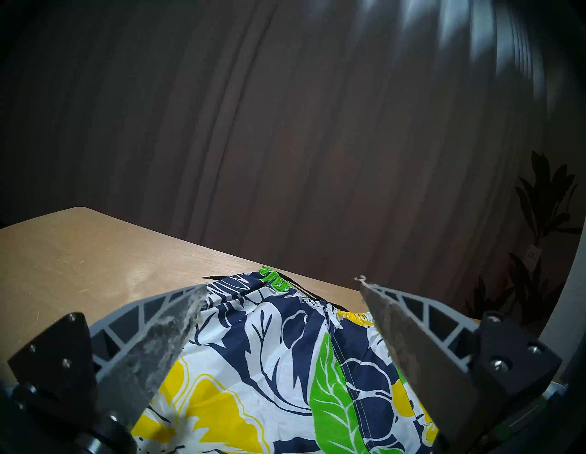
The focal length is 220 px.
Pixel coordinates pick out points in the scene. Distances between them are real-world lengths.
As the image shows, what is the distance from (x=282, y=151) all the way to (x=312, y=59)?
458 millimetres

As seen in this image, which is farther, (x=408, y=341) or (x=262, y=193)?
(x=262, y=193)

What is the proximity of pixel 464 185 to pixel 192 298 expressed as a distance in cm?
140.9

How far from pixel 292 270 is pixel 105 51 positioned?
1.553 metres

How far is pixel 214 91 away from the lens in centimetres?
95.8

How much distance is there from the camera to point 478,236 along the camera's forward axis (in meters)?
1.133

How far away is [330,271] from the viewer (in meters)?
1.179

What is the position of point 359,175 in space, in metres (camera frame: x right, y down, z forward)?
(0.343, -0.250, 1.080)

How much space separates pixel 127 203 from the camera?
3.439 ft

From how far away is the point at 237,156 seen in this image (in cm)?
104.2

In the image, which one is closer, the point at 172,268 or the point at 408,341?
the point at 408,341

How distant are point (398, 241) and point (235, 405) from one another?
1.156 meters

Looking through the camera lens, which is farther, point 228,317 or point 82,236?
point 82,236

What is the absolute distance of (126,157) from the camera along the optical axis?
100.0cm

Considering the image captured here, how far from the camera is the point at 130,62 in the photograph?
2.956ft

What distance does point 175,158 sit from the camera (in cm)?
101.6

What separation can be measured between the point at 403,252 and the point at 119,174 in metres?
1.524

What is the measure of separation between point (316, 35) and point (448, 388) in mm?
1306

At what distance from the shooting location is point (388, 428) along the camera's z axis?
0.584ft

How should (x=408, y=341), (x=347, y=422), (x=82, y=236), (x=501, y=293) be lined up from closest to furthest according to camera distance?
(x=408, y=341), (x=347, y=422), (x=82, y=236), (x=501, y=293)

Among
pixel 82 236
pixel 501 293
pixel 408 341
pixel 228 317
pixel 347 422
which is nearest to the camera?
pixel 408 341

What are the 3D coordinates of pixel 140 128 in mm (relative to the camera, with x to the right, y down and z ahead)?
(-722, -472, 975)

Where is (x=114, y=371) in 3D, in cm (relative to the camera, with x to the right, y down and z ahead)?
(-4.7, 3.9, 4.9)
